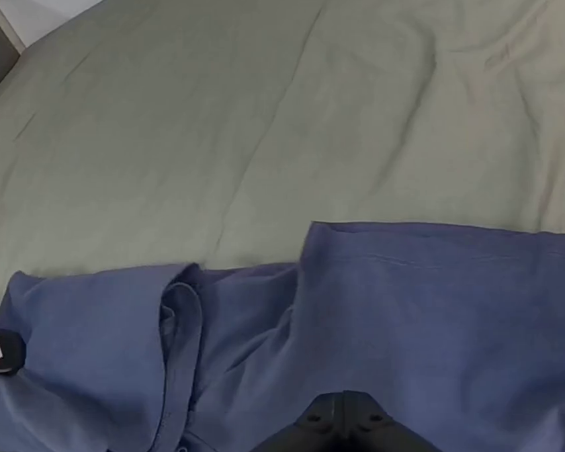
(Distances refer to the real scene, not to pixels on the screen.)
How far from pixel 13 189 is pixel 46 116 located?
0.159 metres

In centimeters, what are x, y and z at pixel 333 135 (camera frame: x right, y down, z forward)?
(3.9, -7.2, 29.0)

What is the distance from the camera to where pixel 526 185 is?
0.214m

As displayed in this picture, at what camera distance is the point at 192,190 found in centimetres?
30.4

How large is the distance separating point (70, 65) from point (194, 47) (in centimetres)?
36.7

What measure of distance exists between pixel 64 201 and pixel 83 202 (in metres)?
0.034

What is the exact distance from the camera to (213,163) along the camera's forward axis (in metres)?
0.314

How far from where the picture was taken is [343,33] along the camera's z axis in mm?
381

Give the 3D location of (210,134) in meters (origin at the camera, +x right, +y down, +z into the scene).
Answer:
(-0.067, -0.084, 0.339)

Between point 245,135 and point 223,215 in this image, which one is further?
point 245,135

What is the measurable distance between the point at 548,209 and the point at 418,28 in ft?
0.840

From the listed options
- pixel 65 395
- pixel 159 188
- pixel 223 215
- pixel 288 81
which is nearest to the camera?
pixel 65 395

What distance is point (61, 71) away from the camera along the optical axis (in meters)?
0.650

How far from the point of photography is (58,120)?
0.495 metres

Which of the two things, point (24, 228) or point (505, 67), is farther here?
point (24, 228)

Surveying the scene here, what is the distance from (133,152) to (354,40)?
0.257 meters

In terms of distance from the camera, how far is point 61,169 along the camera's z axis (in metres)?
0.405

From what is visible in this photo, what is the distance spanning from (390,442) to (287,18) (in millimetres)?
485

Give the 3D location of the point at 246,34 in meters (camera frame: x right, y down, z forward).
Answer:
(-0.052, -0.245, 0.444)

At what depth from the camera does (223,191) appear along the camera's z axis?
0.291 m

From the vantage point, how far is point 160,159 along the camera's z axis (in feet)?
1.125

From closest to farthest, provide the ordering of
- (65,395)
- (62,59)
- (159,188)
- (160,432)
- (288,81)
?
(160,432)
(65,395)
(159,188)
(288,81)
(62,59)

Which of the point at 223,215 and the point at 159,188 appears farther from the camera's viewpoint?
the point at 159,188
